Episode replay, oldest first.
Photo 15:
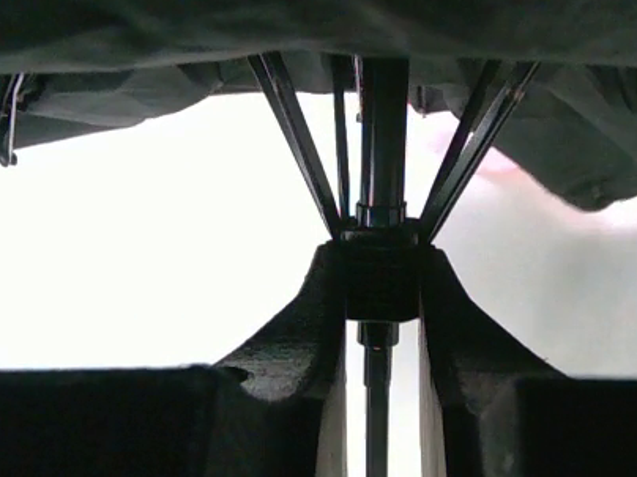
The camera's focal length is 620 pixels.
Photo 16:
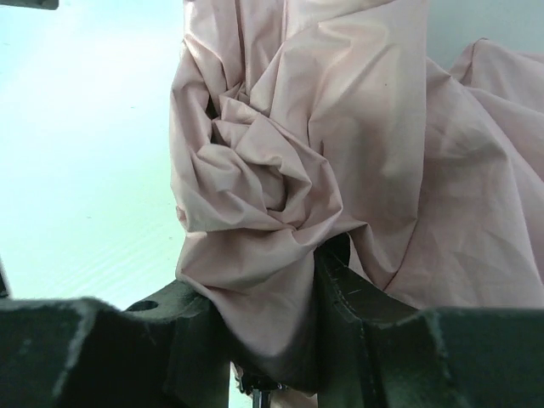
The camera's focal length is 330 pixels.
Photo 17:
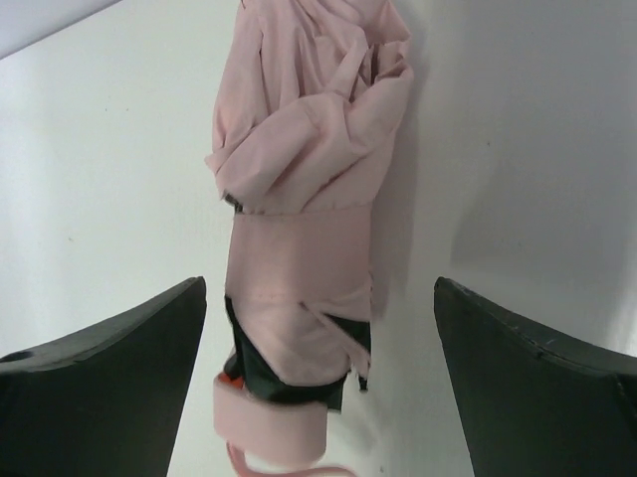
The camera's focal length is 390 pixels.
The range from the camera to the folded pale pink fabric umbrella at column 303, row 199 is 12.6 centimeters.
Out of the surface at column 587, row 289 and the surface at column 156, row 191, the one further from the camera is the surface at column 156, row 191.
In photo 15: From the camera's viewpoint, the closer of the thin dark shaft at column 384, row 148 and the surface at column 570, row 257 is the thin dark shaft at column 384, row 148.
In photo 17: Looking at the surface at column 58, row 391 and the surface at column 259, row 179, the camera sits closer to the surface at column 58, row 391.
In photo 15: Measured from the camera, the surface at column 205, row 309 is 56.6 centimeters away.
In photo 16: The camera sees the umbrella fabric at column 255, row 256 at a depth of 9.3 centimeters.
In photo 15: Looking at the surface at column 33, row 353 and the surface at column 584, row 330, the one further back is the surface at column 33, row 353.
